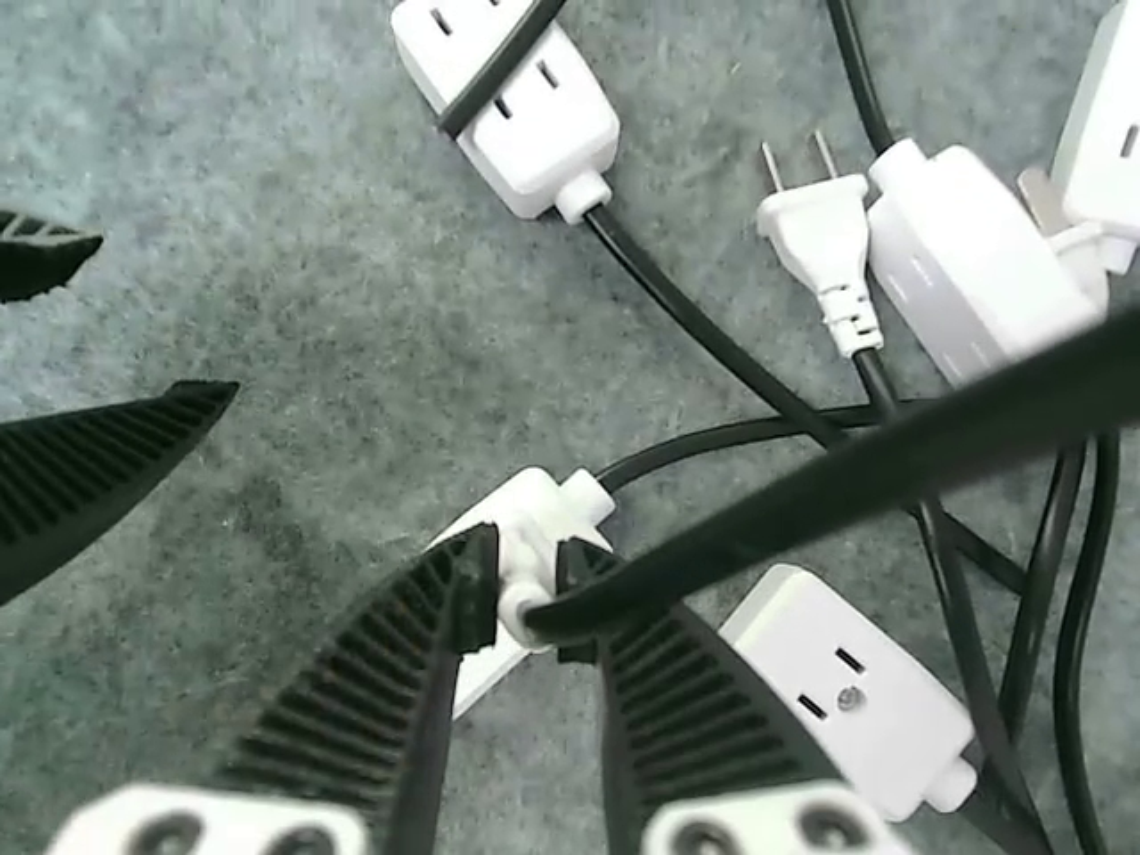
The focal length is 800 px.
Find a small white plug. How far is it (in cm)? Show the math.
Location: (813, 223)
Edge pixels: (775, 250), (868, 241)
Size in the image = sqrt((868 - 775)^2 + (250 - 241)^2) = 93 px
Actual size: about 1.9 cm
Depth = focal length * actual size / size in the image = 800 * 1.9 / 93 = 16.3 cm
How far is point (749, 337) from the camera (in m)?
0.182
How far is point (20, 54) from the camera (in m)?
0.185
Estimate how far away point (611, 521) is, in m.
0.179
